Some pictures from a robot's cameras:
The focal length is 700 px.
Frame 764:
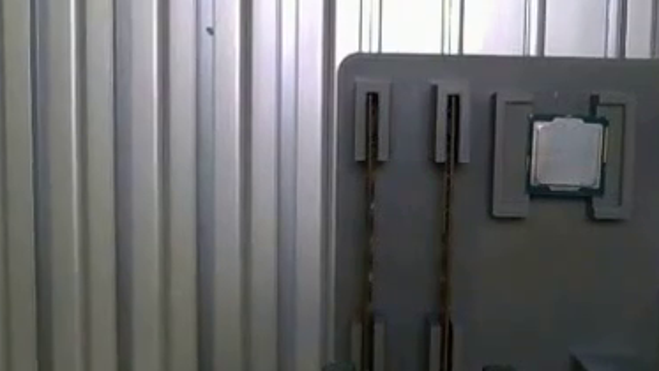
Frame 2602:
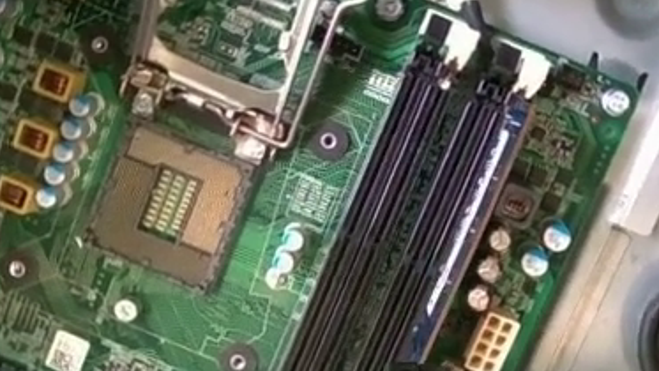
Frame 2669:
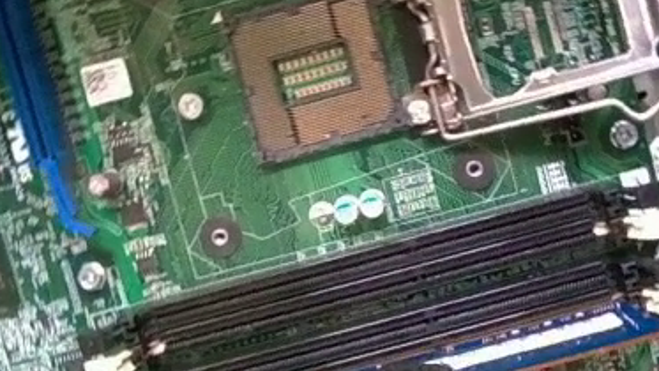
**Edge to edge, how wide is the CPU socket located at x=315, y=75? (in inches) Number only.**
1.5

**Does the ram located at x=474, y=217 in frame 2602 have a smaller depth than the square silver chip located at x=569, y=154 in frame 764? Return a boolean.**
true

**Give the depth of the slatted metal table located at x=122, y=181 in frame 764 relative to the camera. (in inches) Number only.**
13.2

